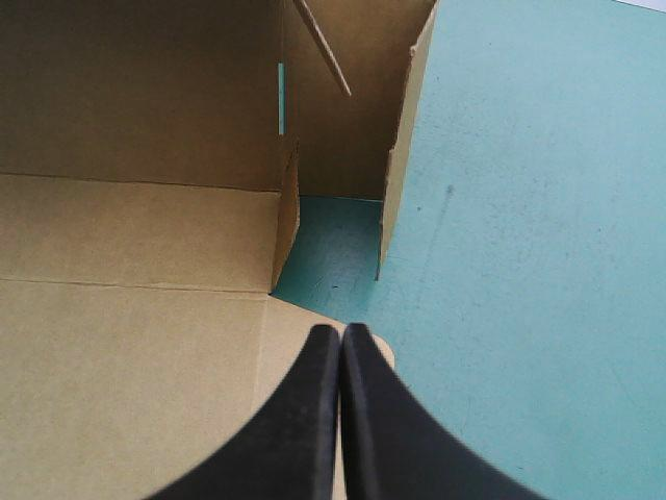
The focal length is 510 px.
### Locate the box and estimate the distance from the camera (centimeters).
(136, 240), 41.2 centimeters

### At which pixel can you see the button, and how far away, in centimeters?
I can't tell, because I don't see any button.

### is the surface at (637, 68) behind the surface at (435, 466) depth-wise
Yep.

